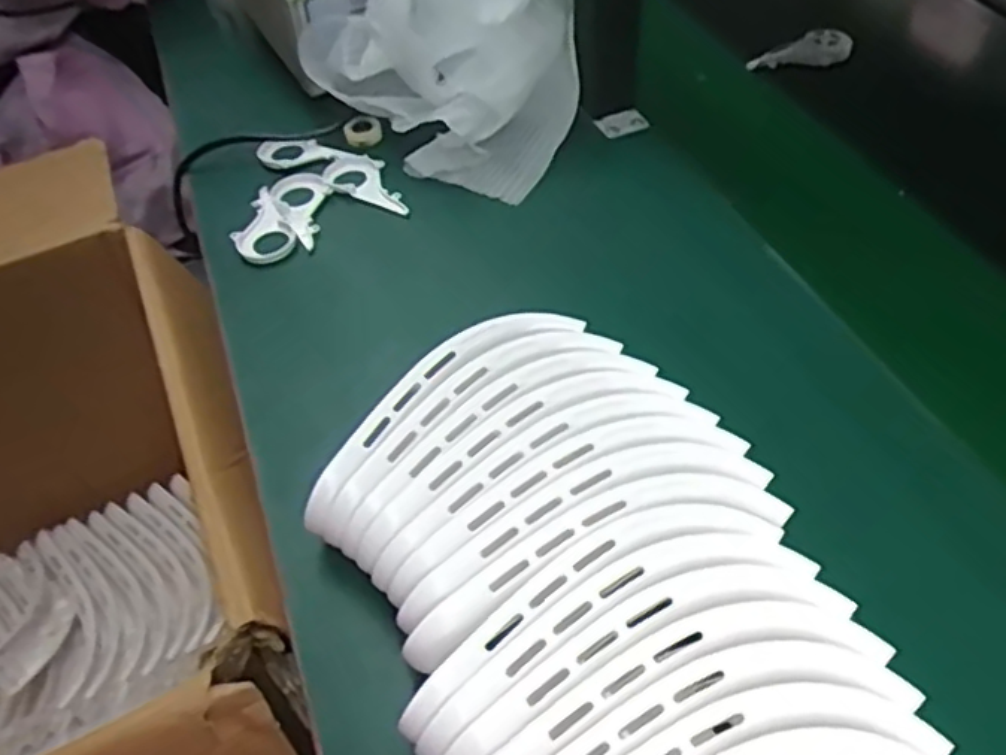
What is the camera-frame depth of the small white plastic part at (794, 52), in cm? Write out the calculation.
Edges: (748, 61), (850, 56)
Actual span parallel to the image plane ~ 9.6 cm
Apparent span = sqrt((850 - 748)**2 + (61 - 56)**2) = 102 px
Focal length ~ 840 px
Distance from the camera = focal length * actual span / apparent span = 840 * 9.6 / 102 = 79.1 cm
